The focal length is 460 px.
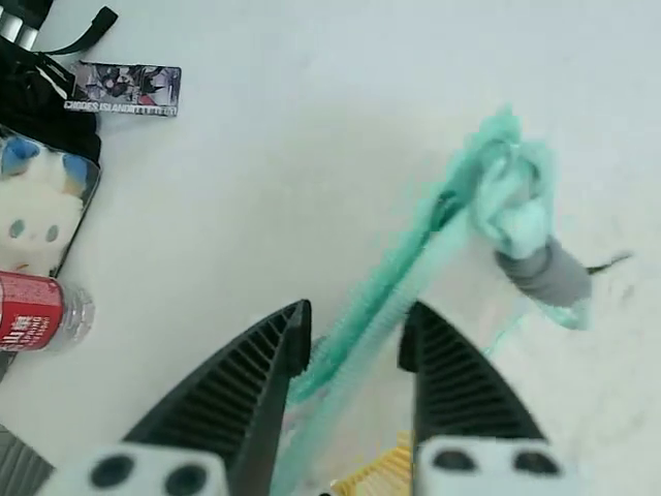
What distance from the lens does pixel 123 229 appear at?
428 millimetres

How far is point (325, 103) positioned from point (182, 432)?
332mm

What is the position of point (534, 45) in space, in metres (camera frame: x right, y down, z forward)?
(0.134, -0.141, 0.326)

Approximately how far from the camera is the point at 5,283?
35.0cm

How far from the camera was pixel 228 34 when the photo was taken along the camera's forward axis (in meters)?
0.432

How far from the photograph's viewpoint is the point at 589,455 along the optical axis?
0.874ft

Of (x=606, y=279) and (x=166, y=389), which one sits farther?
(x=166, y=389)

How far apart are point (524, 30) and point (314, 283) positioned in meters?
0.236

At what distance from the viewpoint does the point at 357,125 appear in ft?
1.196

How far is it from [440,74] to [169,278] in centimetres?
27.4

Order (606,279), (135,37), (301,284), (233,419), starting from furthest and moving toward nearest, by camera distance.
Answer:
(135,37) → (301,284) → (606,279) → (233,419)

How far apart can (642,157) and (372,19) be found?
0.743ft

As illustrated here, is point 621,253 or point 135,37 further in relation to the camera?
point 135,37

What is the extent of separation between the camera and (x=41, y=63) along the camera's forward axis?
396 mm

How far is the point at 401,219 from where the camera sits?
336 mm

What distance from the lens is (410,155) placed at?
343 mm

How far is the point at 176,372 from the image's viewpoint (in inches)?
14.81

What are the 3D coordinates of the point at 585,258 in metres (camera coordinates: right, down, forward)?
(0.149, 0.006, 0.287)

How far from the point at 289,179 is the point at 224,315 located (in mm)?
121

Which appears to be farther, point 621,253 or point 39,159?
point 39,159

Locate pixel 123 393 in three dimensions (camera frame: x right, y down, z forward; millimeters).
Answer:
(-183, 121, 391)

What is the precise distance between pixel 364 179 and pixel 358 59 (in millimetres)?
103

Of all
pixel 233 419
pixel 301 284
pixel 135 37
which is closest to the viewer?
pixel 233 419
